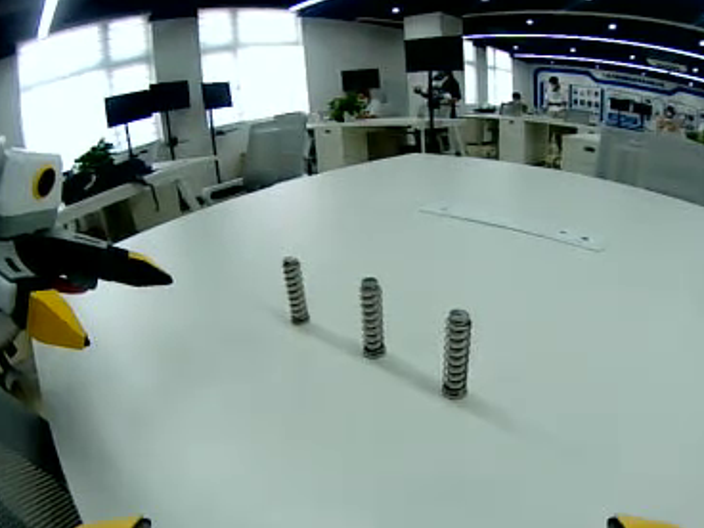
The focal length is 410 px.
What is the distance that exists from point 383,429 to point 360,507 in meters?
0.057

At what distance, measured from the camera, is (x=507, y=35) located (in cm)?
610.4

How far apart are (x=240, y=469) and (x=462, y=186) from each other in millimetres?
732

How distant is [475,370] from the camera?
0.265m

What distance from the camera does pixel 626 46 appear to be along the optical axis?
17.275ft

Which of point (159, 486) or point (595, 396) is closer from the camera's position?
point (159, 486)

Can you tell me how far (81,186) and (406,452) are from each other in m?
2.258

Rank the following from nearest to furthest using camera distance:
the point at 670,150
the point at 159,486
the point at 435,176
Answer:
1. the point at 159,486
2. the point at 435,176
3. the point at 670,150

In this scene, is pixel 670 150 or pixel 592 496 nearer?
pixel 592 496

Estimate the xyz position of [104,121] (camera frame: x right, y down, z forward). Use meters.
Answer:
(-2.822, -1.750, 3.785)

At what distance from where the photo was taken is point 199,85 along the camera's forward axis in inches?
176.02

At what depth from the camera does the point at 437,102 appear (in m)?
4.145

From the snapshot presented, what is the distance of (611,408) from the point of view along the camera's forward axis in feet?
0.688

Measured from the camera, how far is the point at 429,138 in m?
3.934

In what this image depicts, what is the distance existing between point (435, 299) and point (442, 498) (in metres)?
0.214

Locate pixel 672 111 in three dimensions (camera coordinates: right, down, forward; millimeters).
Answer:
(5323, -2946, 4933)

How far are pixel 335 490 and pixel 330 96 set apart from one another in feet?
20.622

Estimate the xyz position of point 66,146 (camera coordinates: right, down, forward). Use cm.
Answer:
(-315.4, -145.2, 351.0)

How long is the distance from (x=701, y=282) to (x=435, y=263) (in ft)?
1.143

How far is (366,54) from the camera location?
240.82 inches

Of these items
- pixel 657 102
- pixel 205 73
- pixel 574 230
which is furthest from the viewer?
pixel 657 102

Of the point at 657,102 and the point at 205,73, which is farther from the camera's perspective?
the point at 657,102

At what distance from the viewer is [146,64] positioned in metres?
3.966
